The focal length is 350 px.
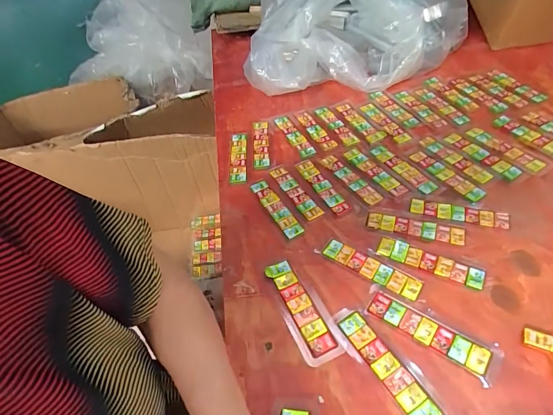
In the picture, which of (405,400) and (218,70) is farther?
(218,70)

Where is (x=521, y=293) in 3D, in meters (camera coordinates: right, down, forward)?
(0.274, 0.096, 0.396)

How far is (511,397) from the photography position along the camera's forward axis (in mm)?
329

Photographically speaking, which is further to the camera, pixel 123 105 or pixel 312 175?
pixel 123 105

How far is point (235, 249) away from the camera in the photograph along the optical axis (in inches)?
18.76

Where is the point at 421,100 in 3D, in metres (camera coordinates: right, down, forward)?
(0.264, -0.195, 0.647)

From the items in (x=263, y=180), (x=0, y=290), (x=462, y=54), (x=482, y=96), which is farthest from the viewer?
(x=462, y=54)

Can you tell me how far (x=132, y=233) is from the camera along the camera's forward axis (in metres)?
0.310

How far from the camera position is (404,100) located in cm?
65.3

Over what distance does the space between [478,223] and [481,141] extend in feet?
0.568

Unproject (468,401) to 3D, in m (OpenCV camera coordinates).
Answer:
(0.179, 0.181, 0.331)

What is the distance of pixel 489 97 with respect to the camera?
2.083ft

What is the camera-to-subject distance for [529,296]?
39.3cm

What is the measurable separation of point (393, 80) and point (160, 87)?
45.20 inches

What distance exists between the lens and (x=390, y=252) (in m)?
0.435

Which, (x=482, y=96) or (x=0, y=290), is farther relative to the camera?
(x=482, y=96)

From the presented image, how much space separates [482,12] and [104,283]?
86.8cm

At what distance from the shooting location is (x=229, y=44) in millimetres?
897

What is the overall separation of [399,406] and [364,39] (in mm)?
640

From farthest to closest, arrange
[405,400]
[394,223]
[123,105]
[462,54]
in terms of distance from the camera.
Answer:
[123,105]
[462,54]
[394,223]
[405,400]

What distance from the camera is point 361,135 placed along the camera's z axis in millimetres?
589

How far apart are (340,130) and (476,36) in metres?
0.540

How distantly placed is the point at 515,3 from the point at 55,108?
1779 mm
